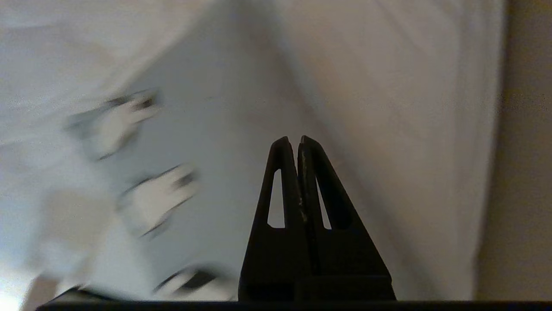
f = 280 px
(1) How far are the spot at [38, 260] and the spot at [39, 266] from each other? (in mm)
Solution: 10 mm.
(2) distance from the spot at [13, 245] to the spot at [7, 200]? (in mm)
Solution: 81 mm.
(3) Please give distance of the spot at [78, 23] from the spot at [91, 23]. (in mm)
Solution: 29 mm.
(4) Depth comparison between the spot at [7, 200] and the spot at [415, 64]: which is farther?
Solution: The spot at [7, 200].
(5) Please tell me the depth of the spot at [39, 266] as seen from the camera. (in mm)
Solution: 465 mm.
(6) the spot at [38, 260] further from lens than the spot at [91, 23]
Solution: No.
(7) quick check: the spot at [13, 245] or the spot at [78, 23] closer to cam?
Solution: The spot at [13, 245].
